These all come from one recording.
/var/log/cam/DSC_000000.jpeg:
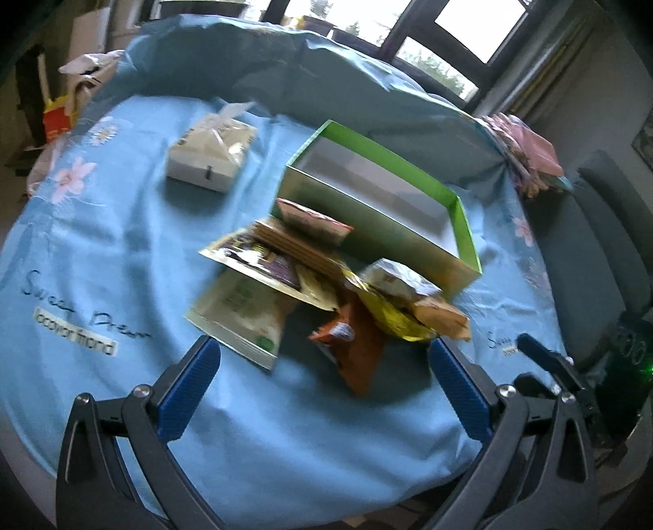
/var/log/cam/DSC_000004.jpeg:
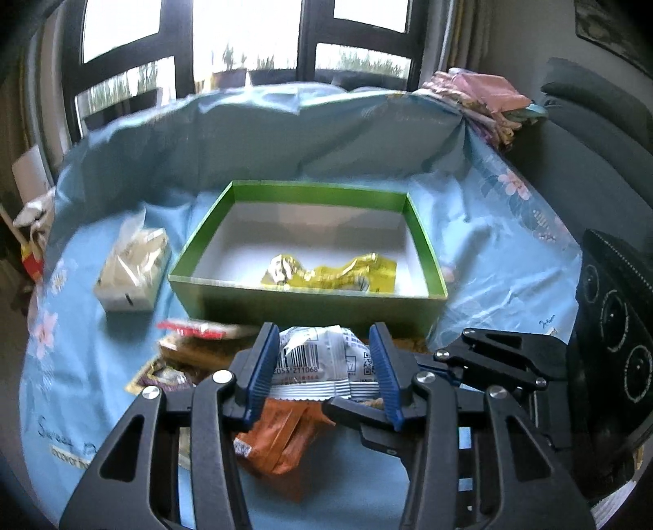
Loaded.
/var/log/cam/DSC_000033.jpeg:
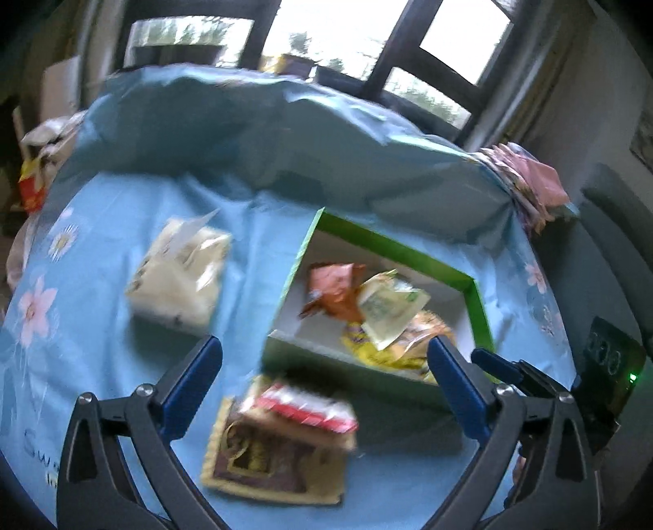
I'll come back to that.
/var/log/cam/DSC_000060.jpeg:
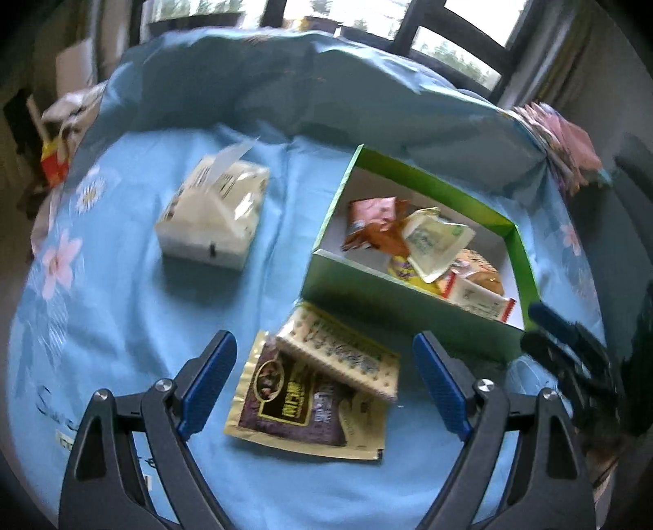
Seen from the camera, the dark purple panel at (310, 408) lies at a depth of 16.1 cm.
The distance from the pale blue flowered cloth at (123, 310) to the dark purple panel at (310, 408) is 18.5 cm.
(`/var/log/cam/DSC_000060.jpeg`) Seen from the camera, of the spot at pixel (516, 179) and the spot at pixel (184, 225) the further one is the spot at pixel (516, 179).
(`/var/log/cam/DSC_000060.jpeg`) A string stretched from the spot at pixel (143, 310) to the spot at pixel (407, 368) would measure 24.8 cm.
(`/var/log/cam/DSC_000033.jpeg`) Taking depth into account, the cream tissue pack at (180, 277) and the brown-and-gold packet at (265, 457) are 17.3 cm apart.
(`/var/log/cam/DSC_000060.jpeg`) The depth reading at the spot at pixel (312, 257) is 18.2 cm.
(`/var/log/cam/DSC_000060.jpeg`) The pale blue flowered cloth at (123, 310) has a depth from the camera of 16.8 cm.
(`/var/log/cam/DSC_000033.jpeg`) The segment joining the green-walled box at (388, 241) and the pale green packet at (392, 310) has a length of 10.7 cm.
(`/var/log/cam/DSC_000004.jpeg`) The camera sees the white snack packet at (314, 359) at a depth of 11.5 cm.
